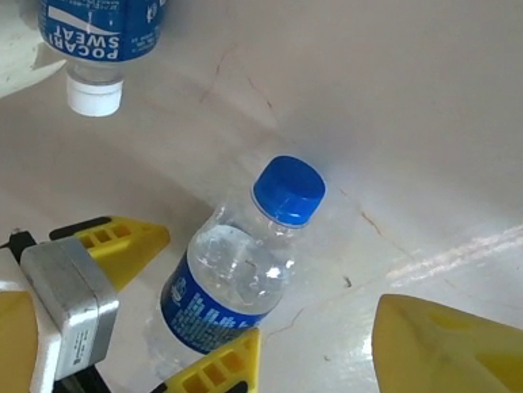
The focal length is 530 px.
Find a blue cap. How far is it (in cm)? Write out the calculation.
Location: (289, 189)
Opposite edges: (262, 174), (316, 208)
Apparent size = √((316 − 262)² + (208 − 174)²) = 64 px
Actual size ≈ 2.9 cm
Distance = focal length × actual size ÷ apparent size = 530 × 2.9 ÷ 64 = 24.0 cm
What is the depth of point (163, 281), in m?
0.376
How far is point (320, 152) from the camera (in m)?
0.265
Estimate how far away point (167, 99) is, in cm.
31.5
